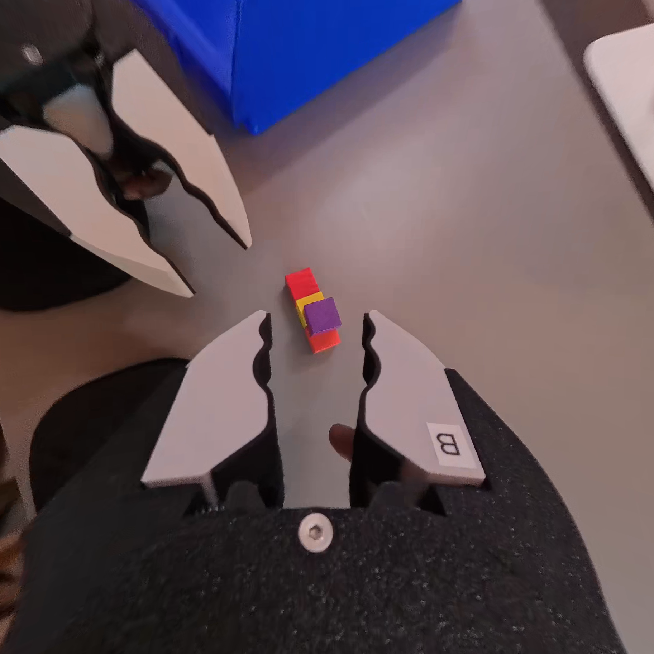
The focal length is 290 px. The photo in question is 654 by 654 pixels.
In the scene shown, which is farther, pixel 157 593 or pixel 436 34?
pixel 436 34

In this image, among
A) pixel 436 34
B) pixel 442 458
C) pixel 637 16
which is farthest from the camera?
pixel 637 16

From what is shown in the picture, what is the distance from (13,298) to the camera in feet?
0.619

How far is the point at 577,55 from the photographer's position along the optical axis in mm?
306

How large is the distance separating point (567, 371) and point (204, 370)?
0.291m

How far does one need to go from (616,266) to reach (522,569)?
0.336 m

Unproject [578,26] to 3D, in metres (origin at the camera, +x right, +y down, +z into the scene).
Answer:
(0.260, -0.310, 0.312)

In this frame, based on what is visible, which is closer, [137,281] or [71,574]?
[71,574]

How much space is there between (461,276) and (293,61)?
0.669 ft

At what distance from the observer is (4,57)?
109 millimetres

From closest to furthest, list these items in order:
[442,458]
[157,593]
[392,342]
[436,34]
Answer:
[157,593] < [442,458] < [392,342] < [436,34]

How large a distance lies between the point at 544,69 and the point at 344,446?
0.407m

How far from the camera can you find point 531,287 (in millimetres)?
258

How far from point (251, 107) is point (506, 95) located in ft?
0.812

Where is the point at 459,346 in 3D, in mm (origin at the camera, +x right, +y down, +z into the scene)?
(109, 17, 241)

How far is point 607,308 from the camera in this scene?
0.864 feet

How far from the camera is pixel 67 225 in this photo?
4.97 inches

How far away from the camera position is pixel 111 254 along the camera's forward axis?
0.134 meters

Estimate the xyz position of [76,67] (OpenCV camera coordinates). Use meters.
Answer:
(-0.106, -0.109, 0.122)

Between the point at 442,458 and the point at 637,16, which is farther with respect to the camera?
the point at 637,16

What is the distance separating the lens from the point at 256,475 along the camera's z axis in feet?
0.241

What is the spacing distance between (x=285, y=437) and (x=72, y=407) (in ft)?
0.459

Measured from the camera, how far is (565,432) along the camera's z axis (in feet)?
0.785
